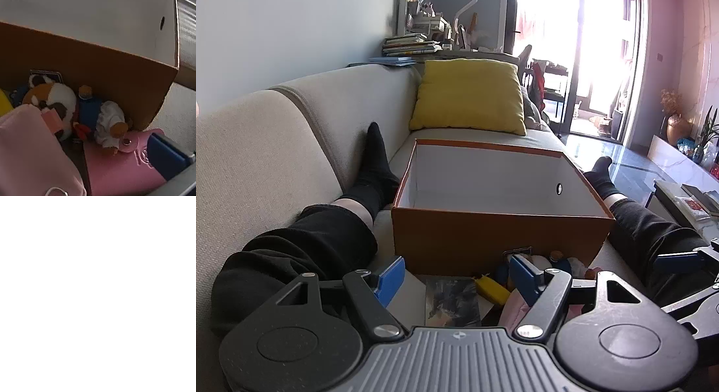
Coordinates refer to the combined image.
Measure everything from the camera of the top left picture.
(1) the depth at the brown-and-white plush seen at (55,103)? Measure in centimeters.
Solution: Its depth is about 28.0 cm.
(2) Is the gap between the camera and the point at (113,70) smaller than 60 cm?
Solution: Yes.
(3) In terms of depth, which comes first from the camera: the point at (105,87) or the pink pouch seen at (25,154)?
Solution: The pink pouch seen at (25,154).
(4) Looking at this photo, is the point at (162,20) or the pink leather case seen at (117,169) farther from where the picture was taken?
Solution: Probably the point at (162,20).
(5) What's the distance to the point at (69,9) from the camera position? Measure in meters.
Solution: Close to 0.478 m.
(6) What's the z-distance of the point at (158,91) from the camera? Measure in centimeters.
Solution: The depth is 28.3 cm.
